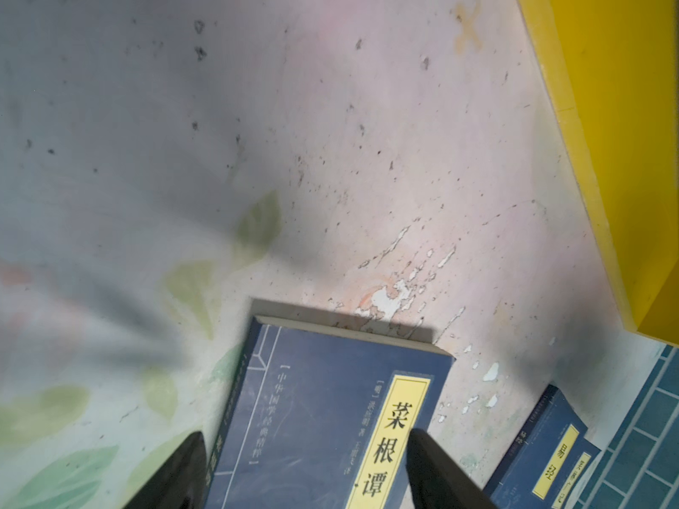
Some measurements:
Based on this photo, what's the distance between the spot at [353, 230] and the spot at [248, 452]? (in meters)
0.11 meters.

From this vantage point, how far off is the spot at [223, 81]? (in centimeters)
9 centimeters.

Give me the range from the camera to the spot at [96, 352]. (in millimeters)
86 millimeters.

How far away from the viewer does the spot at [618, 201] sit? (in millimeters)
271 millimeters.

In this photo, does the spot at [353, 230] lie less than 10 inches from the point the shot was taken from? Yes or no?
Yes.

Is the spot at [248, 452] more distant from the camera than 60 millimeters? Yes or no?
Yes.

